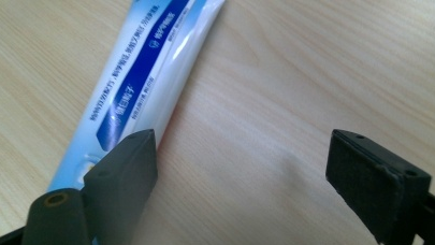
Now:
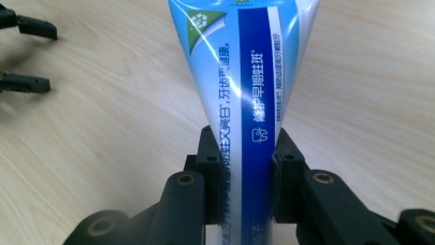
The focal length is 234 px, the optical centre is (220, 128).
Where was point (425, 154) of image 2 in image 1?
[359, 20]
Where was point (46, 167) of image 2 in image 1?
out of view
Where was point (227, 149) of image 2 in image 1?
moved
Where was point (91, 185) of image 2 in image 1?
out of view
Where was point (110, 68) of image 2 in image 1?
out of view
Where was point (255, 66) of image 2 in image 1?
moved
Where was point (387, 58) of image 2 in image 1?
out of view
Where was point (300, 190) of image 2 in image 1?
on the gripper
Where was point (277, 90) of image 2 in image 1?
moved
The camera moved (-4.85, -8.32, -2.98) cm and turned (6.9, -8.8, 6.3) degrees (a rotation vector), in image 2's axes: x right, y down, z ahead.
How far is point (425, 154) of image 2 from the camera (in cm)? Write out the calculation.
Same point in image 1: (359, 20)
Lens distortion: small
Corrected for the turn = (359, 20) rotated by (-6.9, 8.8, -6.3) degrees = (391, 26)
Parallax in y = 26 − 154 = -128 px
Pixels from centre = 26 − 128 = -102 px
Depth = (focal length × move down − pixels from centre × move ahead) / parallax = (234 × (-8.32) − (-102) × (-2.98)) / (-128) = (-1946.88 − 303.96) / (-128) = -2250.84 / (-128) = 17.6 cm
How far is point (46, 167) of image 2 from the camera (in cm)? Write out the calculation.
Same point in image 1: out of view, so can't triangulate
Depth ≈ 24.6 cm
